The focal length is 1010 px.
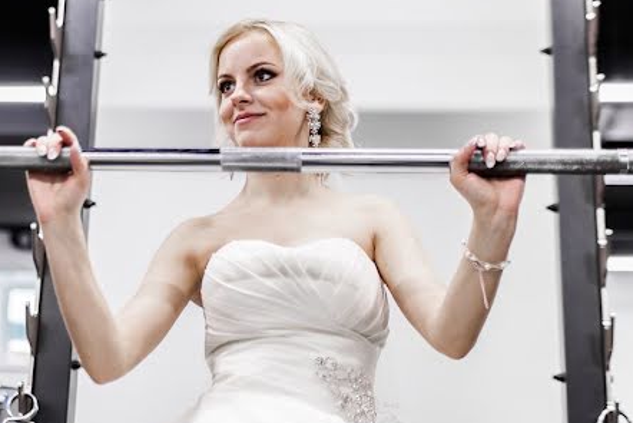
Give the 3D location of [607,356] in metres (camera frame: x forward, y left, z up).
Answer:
(2.63, -0.73, -0.36)

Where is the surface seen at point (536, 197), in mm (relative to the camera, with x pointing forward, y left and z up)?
(3137, -660, 45)

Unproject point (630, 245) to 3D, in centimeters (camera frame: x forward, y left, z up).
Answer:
(1028, -306, -33)

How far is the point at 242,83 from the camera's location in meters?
2.29

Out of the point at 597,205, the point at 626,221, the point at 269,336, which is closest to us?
the point at 269,336

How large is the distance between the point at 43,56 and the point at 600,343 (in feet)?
16.6

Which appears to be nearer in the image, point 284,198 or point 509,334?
point 284,198

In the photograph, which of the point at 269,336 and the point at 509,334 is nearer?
the point at 269,336

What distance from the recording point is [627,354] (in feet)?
32.0

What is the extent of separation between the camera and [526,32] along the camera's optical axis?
3287 mm

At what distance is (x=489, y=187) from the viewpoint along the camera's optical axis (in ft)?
5.60

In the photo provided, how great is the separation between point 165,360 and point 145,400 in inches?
5.2

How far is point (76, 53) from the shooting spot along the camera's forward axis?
107 inches

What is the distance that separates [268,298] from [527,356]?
1273 millimetres

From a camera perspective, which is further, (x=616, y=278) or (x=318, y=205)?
(x=616, y=278)

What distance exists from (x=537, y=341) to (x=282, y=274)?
1283 millimetres

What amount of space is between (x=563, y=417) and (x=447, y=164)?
4.71ft

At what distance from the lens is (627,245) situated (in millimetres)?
10330

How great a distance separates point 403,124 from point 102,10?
1.00 metres

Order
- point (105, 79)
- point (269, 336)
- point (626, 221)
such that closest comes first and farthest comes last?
1. point (269, 336)
2. point (105, 79)
3. point (626, 221)

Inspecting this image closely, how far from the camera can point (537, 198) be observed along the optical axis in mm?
3133

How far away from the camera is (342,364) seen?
2044mm

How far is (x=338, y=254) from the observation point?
81.9 inches
